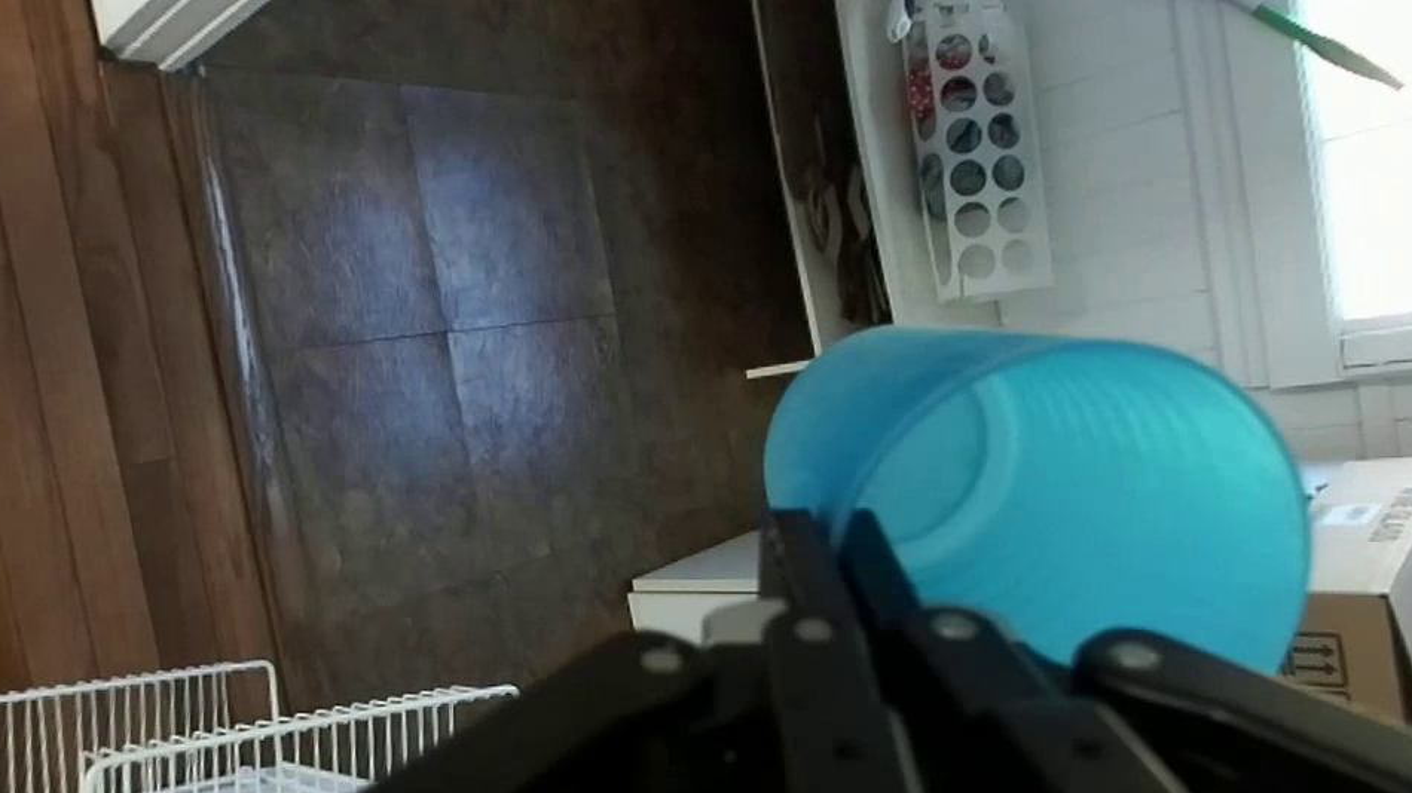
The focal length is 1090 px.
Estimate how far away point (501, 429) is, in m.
1.41
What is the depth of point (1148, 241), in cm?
162.3
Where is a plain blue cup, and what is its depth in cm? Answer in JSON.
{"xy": [1070, 471], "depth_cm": 19.7}
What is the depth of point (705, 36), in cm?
175.5
